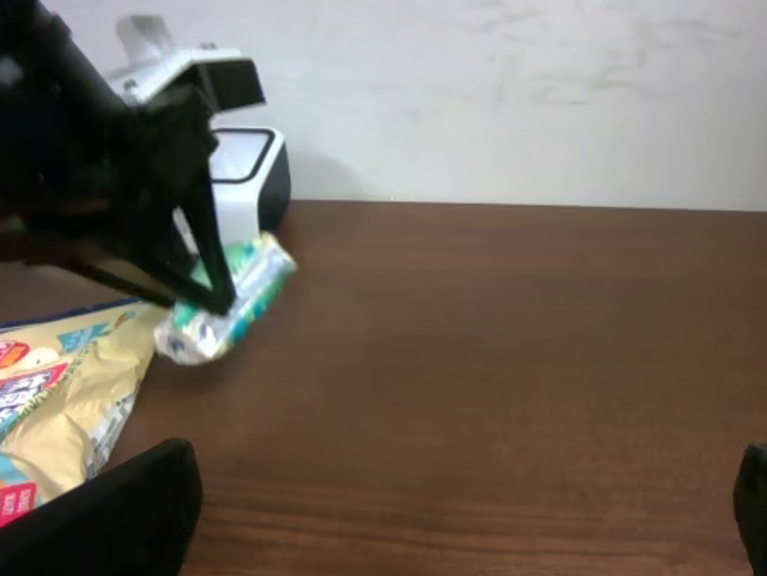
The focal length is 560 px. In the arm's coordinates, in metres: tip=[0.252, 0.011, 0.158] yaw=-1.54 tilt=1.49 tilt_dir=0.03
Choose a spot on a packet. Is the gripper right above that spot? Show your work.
Packet: pixel (229, 317)
Going straight down, the gripper lands: below the picture
Error right in the picture ~ -0.120 m
Error up in the picture ~ 0.168 m
Picture right, in the arm's axes = (cos(yaw), sin(yaw)) = (cos(-1.54), sin(-1.54)) = (0.031, -1.000)
Picture up, in the arm's axes = (-sin(yaw), cos(yaw)) = (1.000, 0.031)
Move = error right * picture right + error up * picture up = -0.120 * (0.031, -1.000) + 0.168 * (1.000, 0.031) = (0.164, 0.125) m
Target = tip + move = (0.252, 0.011) + (0.164, 0.125) = (0.416, 0.136) m
Distance to move = sqrt(0.164**2 + 0.125**2) = 0.206 m
Lined up (within 0.02 m)? 0.206 >= 0.02, so no
